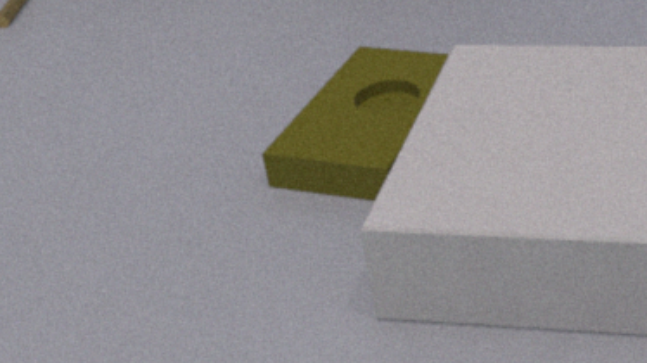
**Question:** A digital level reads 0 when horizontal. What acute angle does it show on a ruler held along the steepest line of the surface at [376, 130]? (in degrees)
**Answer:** Around 0°.

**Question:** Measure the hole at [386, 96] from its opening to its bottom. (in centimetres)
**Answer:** Around 0.4cm.

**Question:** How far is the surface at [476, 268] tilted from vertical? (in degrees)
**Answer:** Around 0°.

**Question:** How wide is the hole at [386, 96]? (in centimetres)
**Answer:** Around 1.9cm.

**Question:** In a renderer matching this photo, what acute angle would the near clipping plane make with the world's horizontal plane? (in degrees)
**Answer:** Around 59°.

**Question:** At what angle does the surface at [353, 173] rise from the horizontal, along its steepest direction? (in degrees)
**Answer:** Around 89°.

